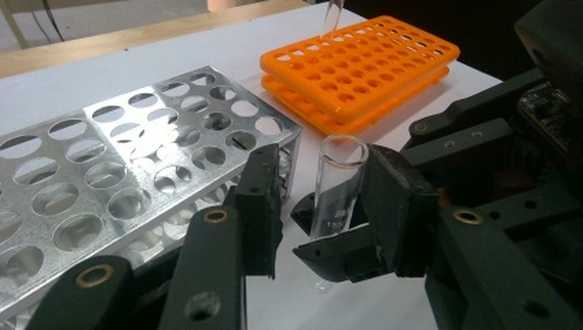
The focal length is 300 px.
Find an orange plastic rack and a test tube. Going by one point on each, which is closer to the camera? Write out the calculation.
Orange plastic rack: pixel (343, 76), depth ≈ 30.1 cm
Test tube: pixel (343, 147), depth ≈ 9.8 cm
Depths: 9.8 < 30.1
Closer to the camera: test tube
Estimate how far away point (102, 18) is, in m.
1.918
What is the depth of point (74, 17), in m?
1.887
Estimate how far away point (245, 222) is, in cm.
8.0
